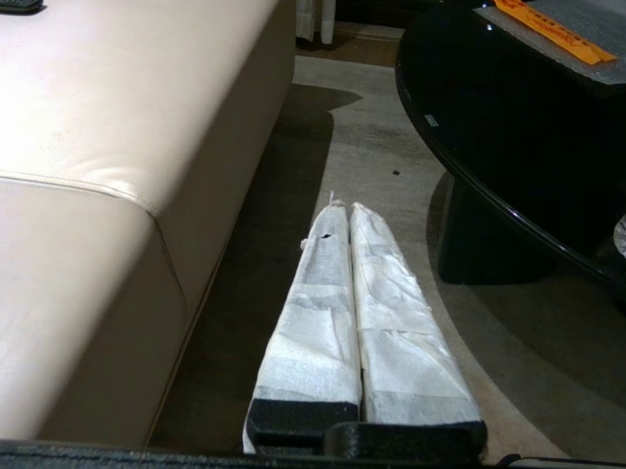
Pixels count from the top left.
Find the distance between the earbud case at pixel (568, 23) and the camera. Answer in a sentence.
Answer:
I don't see the earbud case anywhere in the frame.
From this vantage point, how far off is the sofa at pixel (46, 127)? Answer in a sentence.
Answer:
Looking through the camera, the sofa at pixel (46, 127) is about 51.6 centimetres away.
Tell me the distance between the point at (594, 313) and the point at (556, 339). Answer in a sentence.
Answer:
The segment joining the point at (594, 313) and the point at (556, 339) has a length of 11.8 centimetres.
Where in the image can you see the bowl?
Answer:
I can't see the bowl here.
